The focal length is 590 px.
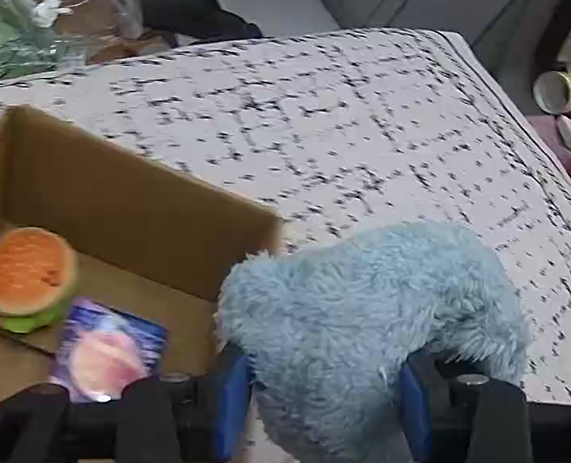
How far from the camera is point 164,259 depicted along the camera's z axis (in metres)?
0.324

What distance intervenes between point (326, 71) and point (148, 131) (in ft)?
0.618

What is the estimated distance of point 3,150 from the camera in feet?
0.890

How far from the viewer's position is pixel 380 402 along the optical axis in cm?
13.0

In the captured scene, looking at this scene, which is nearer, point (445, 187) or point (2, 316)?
point (2, 316)

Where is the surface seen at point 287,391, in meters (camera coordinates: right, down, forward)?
(0.000, 0.037, 0.134)

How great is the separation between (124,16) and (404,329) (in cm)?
102.6

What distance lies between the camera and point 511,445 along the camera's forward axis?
3.04 inches

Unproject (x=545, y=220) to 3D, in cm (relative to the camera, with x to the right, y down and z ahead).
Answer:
(25.1, -1.0, 53.1)

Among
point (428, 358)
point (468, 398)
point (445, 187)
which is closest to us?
point (468, 398)

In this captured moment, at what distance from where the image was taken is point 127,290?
33.1 centimetres

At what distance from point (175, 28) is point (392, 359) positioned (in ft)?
3.611

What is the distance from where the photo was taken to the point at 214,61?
0.461 meters

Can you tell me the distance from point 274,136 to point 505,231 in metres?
0.223

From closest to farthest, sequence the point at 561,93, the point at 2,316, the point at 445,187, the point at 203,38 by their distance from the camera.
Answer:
the point at 2,316, the point at 445,187, the point at 561,93, the point at 203,38

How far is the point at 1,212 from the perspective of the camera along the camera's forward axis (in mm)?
301

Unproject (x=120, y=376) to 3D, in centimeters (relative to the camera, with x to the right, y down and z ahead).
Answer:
(-8.2, 7.1, 27.5)

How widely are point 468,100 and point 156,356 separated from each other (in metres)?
0.444

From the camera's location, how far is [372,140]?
48.9cm

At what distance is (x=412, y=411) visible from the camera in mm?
115

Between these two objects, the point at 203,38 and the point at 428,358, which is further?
the point at 203,38

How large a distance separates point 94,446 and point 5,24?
40.33 inches

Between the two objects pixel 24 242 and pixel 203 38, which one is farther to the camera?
pixel 203 38
